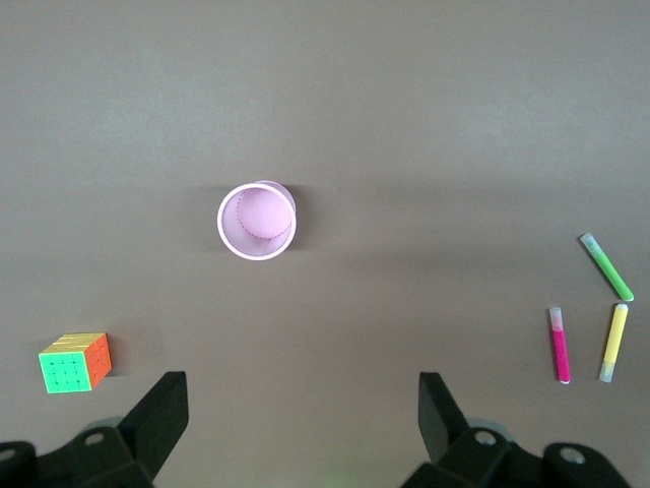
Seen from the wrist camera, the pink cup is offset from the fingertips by 8.9cm to the left.
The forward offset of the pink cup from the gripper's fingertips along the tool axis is 38.7cm.
